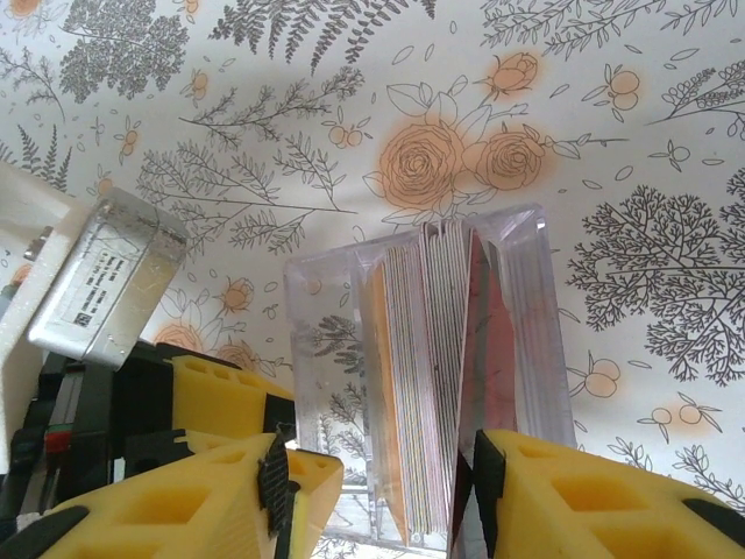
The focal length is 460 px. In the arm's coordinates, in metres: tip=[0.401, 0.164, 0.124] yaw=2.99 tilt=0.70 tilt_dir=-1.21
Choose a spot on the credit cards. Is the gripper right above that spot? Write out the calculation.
Credit cards: at (425, 384)
Spot straight below the gripper: (434, 423)
Gap right in the picture ≈ -0.002 m
Gap up in the picture ≈ 0.011 m
Picture right, in the arm's axes = (cos(yaw), sin(yaw)) = (cos(2.99), sin(2.99)) = (-0.989, 0.151)
Picture up, in the arm's axes = (-sin(yaw), cos(yaw)) = (-0.151, -0.989)
Move = gap right × picture right + gap up × picture up = -0.002 × (-0.989, 0.151) + 0.011 × (-0.151, -0.989) = (0.000, -0.011) m
New position = tip + move = (0.401, 0.164) + (0.000, -0.011) = (0.401, 0.153) m
Length of the move = √(0.000² + (-0.011)²) = 0.011 m
Lined up (within 0.02 m)? 0.011 < 0.02, so yes
